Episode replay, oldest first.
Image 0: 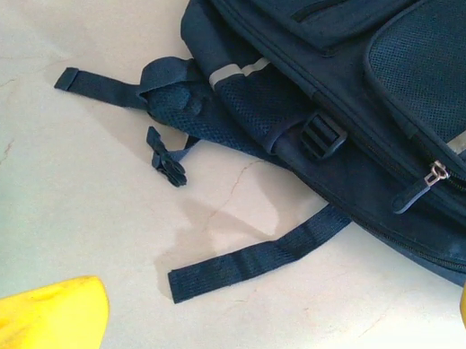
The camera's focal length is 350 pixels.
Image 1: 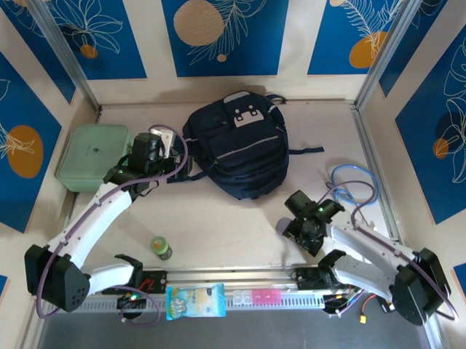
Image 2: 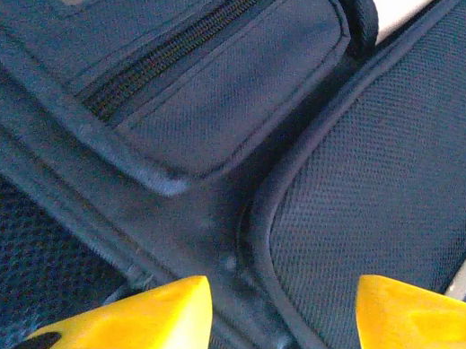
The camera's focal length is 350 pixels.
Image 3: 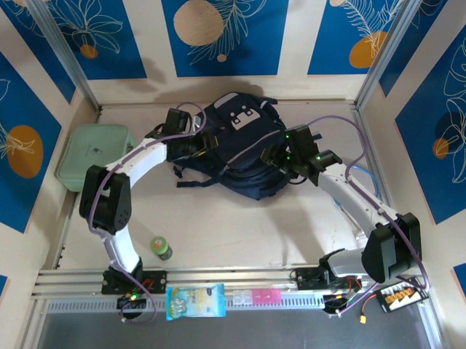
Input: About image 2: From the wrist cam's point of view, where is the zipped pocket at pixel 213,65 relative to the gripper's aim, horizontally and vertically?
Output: left by 0.024 m and up by 0.050 m
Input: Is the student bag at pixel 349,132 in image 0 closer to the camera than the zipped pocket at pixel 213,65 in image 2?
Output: no
